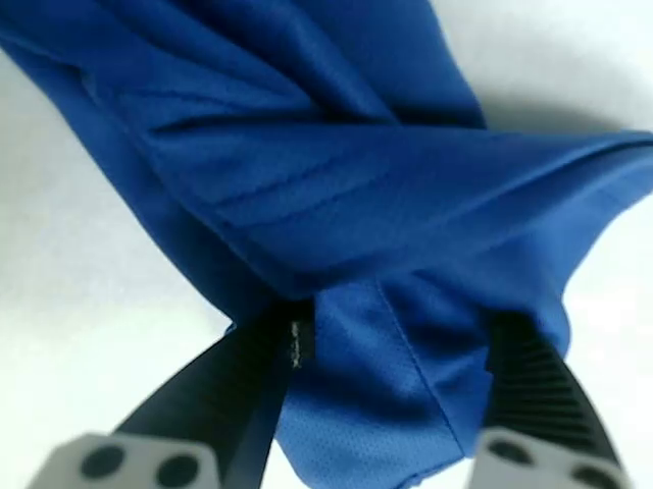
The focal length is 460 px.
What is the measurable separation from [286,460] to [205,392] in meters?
0.080

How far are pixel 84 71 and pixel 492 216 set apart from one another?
0.099 m

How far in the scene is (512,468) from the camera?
2.78 inches

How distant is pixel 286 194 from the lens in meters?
0.113

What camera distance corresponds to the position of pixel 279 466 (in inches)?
6.18

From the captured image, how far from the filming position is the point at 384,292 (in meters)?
0.126

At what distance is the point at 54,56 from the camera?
0.101 meters

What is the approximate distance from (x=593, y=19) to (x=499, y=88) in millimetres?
25

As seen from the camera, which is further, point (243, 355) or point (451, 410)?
point (451, 410)

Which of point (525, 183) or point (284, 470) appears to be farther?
point (284, 470)

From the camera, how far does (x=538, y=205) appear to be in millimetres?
109

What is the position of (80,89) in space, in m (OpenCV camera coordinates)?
(-0.055, -0.034, 0.105)

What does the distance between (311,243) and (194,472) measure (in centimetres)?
6.1

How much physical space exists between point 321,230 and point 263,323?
28 millimetres

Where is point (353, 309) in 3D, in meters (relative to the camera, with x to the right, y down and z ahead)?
(0.009, 0.020, 0.127)

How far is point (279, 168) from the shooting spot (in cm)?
11.0

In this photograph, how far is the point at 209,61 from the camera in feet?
0.341

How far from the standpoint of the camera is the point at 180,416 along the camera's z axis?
0.084m

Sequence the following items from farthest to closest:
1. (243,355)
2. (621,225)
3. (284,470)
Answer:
(284,470)
(621,225)
(243,355)

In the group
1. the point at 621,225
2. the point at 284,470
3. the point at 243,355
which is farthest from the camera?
the point at 284,470

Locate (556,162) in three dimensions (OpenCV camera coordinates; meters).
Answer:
(0.053, -0.017, 0.105)

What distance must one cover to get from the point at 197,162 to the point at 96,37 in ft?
0.110
